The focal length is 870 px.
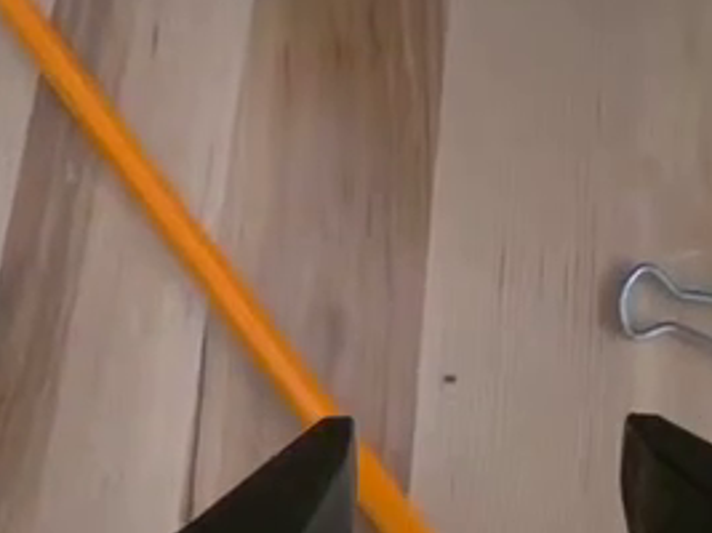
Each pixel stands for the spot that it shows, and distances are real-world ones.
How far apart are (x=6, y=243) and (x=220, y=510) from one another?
12.2cm

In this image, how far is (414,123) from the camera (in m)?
0.19

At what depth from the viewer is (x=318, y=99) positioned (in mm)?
189

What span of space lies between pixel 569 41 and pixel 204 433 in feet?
0.38

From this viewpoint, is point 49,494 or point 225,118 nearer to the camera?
point 49,494

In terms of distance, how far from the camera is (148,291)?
0.18m

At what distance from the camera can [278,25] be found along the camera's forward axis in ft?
0.64

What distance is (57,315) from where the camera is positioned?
0.18 m

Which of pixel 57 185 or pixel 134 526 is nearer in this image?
pixel 134 526

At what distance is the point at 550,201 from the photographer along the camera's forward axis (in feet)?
0.59

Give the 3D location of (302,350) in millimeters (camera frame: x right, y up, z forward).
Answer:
(-10, -17, 174)

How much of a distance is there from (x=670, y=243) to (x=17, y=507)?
0.459 ft

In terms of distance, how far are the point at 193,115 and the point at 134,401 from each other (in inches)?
2.42

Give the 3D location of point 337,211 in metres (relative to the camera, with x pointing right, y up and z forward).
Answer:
(-0.004, 0.011, 0.182)

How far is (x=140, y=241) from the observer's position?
0.595ft

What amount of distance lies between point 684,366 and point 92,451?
0.12 meters

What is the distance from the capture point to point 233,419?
0.17m

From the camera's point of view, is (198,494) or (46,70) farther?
(46,70)

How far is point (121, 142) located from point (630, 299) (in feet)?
0.36

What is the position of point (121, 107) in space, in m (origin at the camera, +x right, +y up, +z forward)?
(-0.050, 0.034, 0.190)

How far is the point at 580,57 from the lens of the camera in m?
0.19
